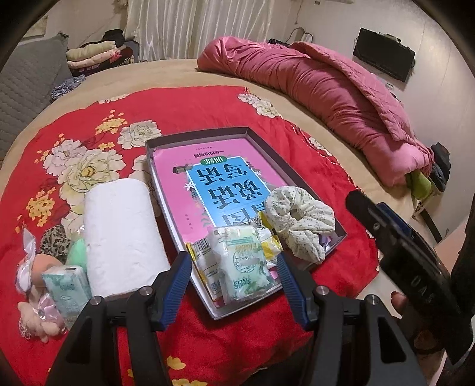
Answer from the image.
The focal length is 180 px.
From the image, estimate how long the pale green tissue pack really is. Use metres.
I make the pale green tissue pack about 0.077 metres.
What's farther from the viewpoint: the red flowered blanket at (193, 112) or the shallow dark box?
The red flowered blanket sits farther back.
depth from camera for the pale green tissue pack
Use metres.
Somewhere near 0.168 metres.
